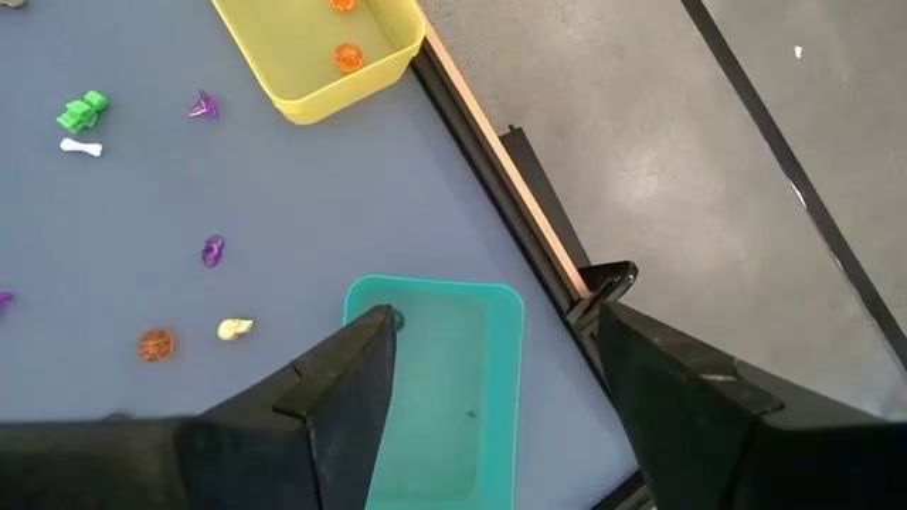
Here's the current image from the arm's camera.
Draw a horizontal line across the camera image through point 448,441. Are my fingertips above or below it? In the camera image, the fingertips are above point 448,441.
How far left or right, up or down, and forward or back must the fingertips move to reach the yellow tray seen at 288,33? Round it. Your fingertips get to the yellow tray seen at 288,33 if you move the hand 15 cm to the left, 9 cm up and 33 cm forward.
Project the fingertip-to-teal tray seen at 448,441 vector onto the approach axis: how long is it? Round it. The forward offset of the teal tray seen at 448,441 from the gripper's fingertips along the tool axis is 20 cm.
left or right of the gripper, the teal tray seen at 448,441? The teal tray seen at 448,441 lies to the gripper's left.
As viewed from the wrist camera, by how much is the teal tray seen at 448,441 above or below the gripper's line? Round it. The vertical component of the teal tray seen at 448,441's offset from the gripper axis, in the wrist image, is 22 cm down.
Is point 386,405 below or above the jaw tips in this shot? In the shot, point 386,405 is below the jaw tips.
